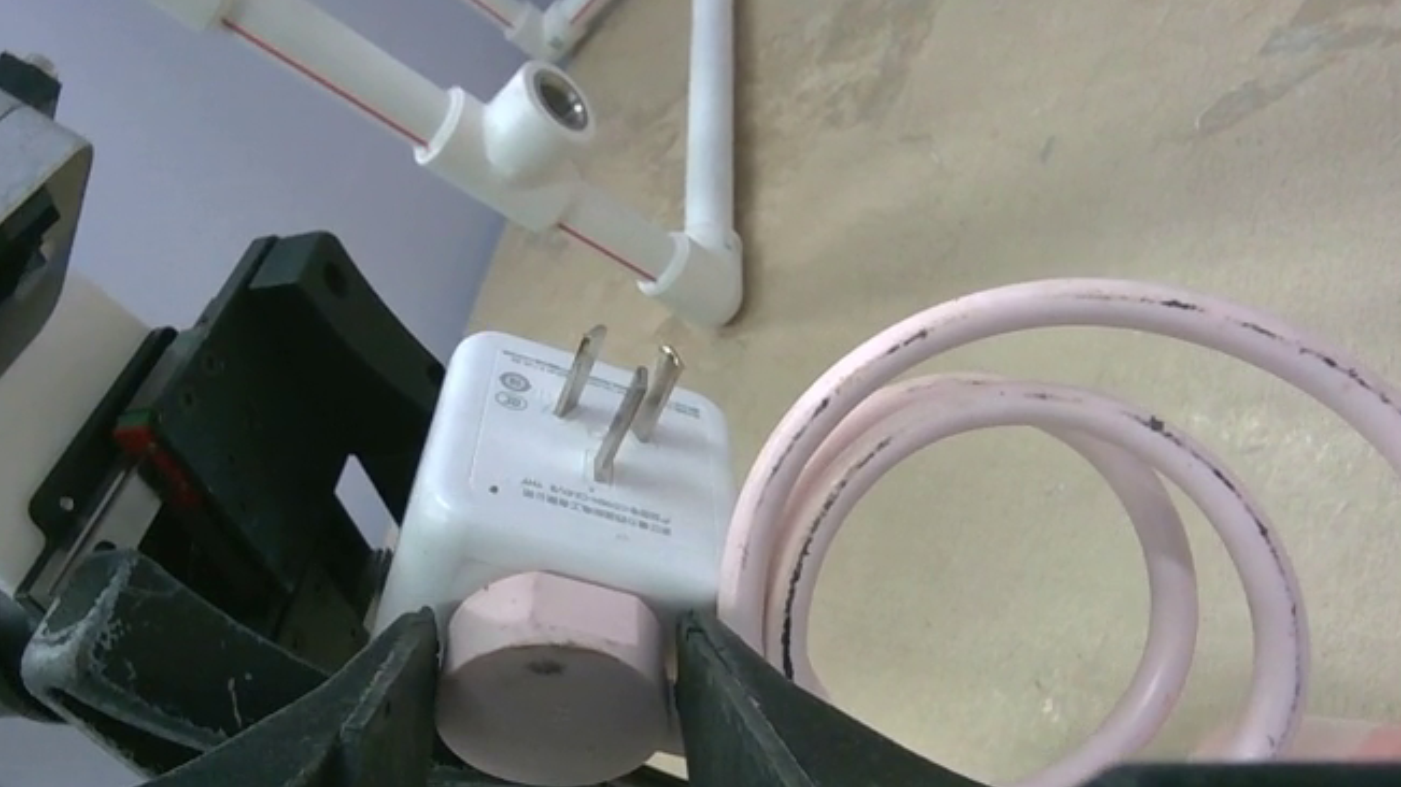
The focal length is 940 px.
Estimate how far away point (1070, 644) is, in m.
0.278
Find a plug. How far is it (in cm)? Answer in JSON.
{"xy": [571, 491], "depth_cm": 15.3}
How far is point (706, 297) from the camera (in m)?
0.446
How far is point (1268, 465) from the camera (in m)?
0.251
